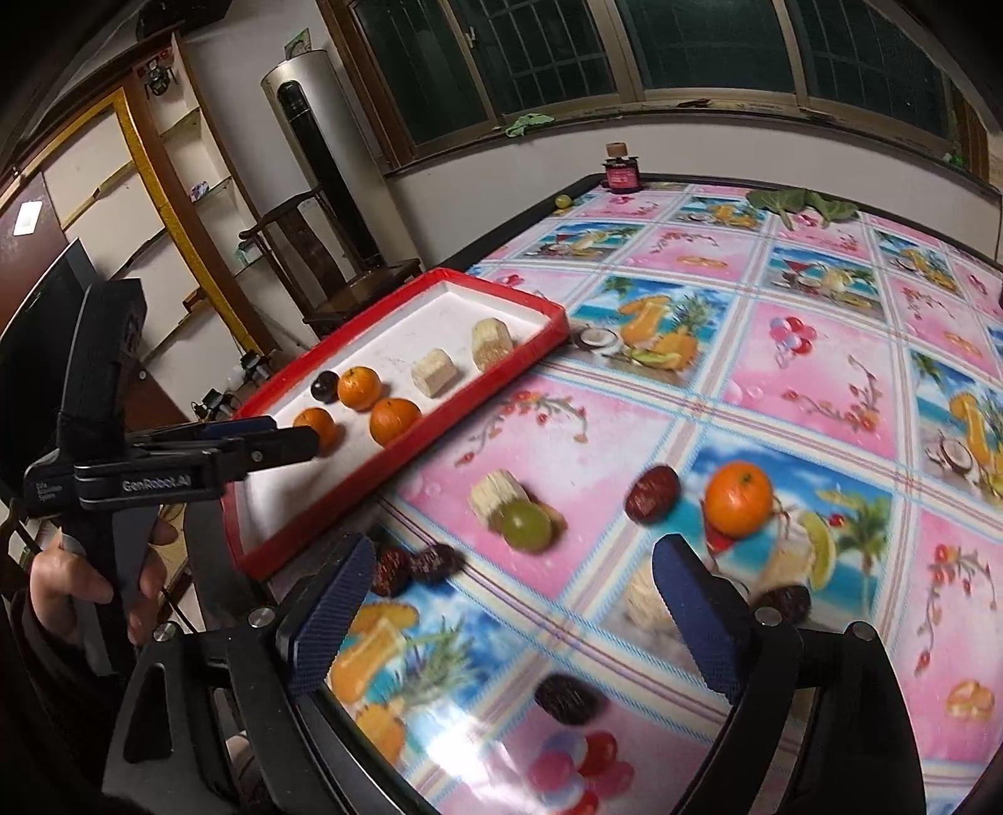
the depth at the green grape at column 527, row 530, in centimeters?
17.3 cm.
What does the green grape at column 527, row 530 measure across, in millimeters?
23 mm.
